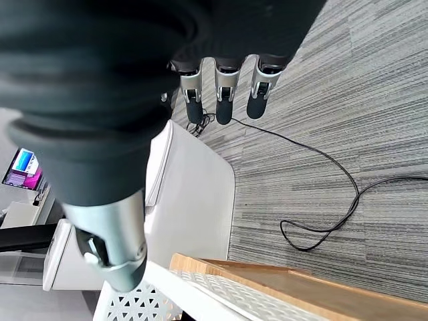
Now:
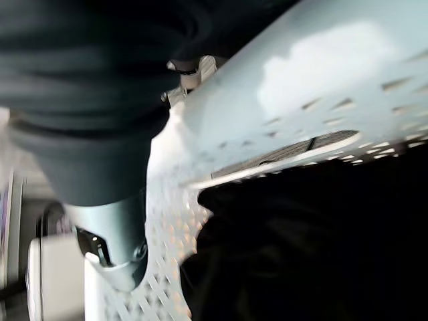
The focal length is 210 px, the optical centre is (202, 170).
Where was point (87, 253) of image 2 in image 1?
on the gripper
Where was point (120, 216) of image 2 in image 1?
on the gripper
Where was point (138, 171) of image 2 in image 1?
on the gripper
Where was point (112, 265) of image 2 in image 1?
on the gripper
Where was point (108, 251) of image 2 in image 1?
on the gripper
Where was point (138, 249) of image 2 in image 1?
on the gripper
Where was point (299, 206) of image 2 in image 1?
out of view
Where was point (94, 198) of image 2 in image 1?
on the gripper
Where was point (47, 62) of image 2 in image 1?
on the gripper
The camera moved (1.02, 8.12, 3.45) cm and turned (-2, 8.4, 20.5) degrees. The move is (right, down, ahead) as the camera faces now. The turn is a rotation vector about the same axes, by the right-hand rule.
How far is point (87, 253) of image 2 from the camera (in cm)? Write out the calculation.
In image 1: it moves with the camera, so can't triangulate
Depth: about 7.5 cm
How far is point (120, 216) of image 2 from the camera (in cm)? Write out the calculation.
In image 1: it moves with the camera, so can't triangulate
Depth: about 6.8 cm
